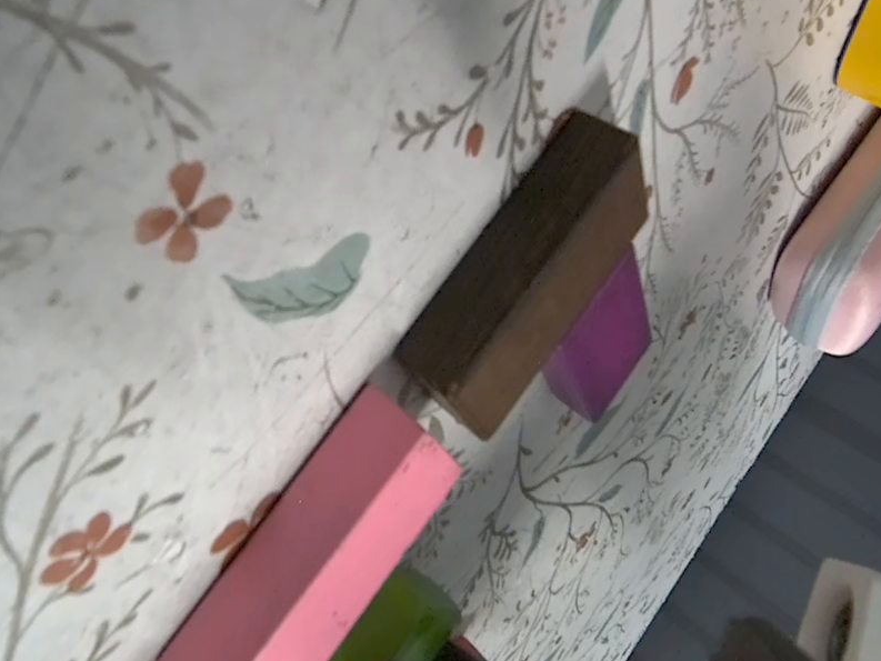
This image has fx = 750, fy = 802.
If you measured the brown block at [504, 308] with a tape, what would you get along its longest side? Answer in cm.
about 6 centimeters
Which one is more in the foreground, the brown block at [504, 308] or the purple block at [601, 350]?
the brown block
